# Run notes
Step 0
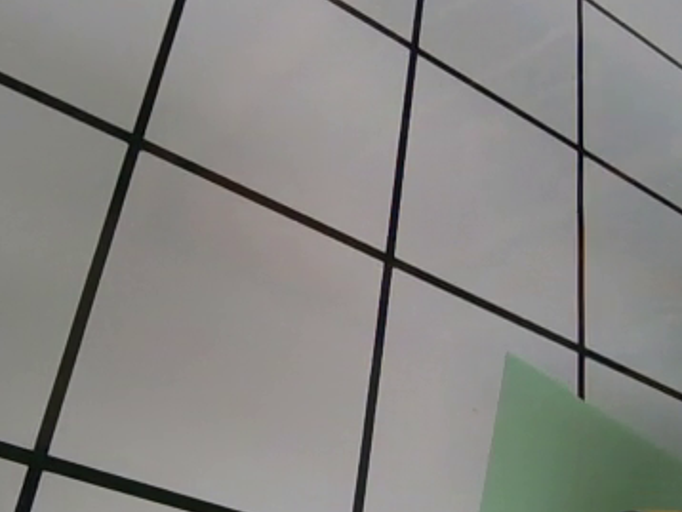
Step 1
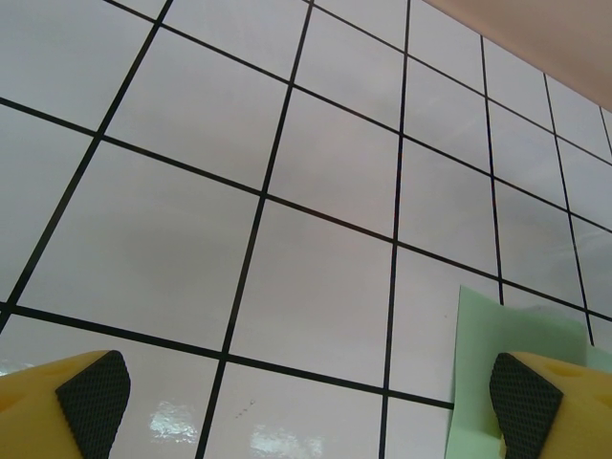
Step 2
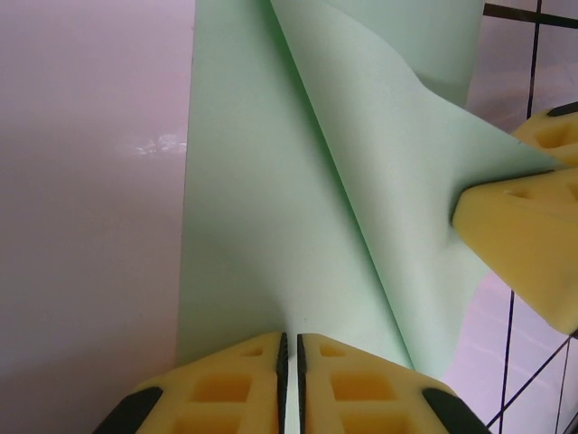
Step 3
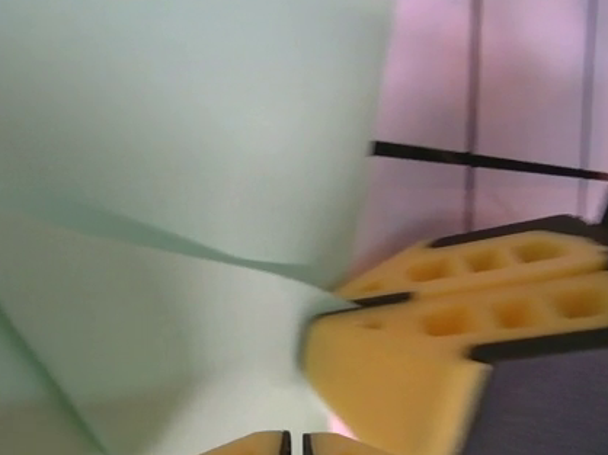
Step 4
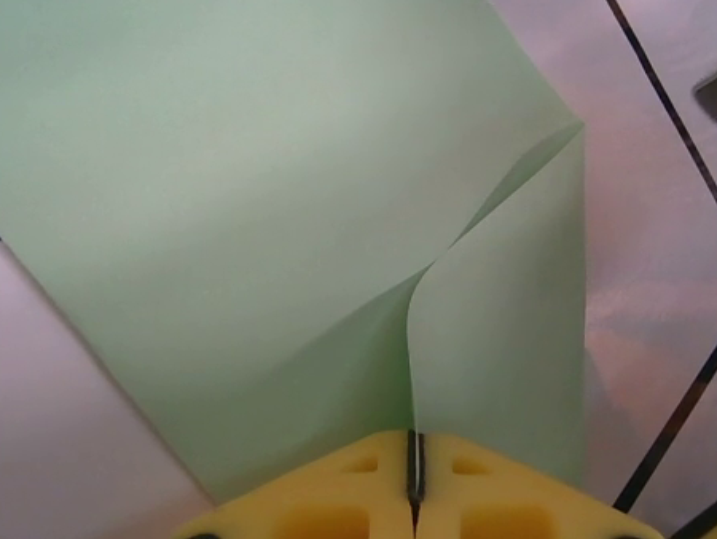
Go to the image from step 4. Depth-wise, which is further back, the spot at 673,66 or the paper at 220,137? spot at 673,66
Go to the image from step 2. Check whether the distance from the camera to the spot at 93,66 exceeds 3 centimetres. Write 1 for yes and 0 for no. 1
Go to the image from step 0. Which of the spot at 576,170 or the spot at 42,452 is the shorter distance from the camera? spot at 42,452
